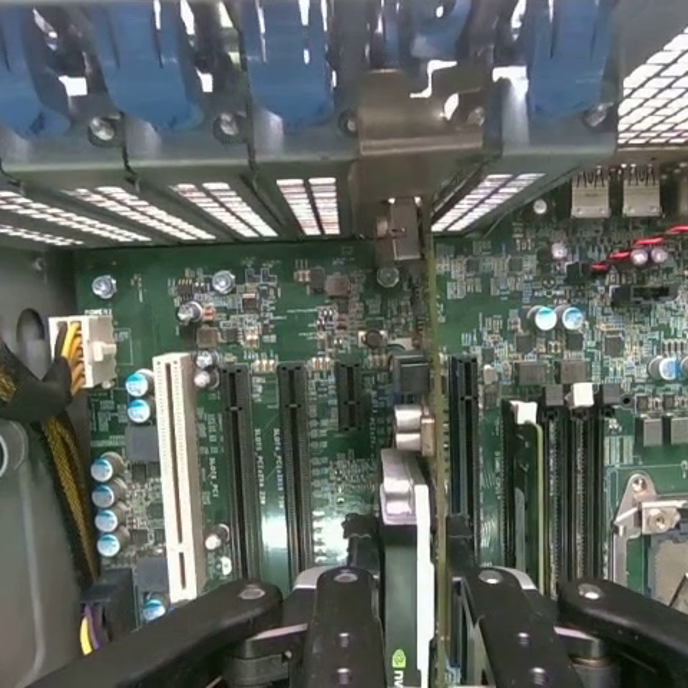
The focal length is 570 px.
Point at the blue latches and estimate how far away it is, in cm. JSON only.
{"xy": [281, 59], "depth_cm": 7.9}
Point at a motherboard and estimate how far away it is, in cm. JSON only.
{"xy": [281, 317], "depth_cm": 20.3}
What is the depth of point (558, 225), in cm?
20.5
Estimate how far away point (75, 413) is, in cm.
19.6
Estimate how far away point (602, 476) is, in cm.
21.2
